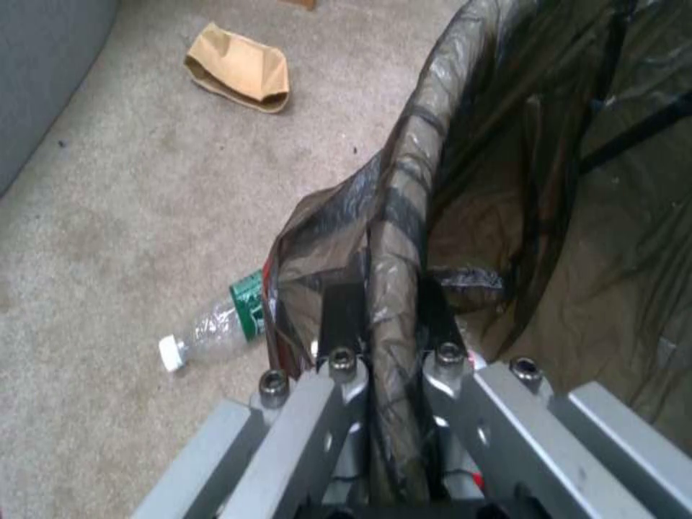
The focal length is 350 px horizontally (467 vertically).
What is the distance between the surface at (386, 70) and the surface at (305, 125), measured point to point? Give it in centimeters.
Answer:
I get 23.0 centimeters.
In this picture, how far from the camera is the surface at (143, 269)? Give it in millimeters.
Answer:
Close to 507 millimeters.
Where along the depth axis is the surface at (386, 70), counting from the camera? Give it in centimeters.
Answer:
Around 78.6 centimeters.
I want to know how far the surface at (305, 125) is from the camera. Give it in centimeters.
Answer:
Approximately 68.2 centimeters.
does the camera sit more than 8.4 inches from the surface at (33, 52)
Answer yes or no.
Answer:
yes
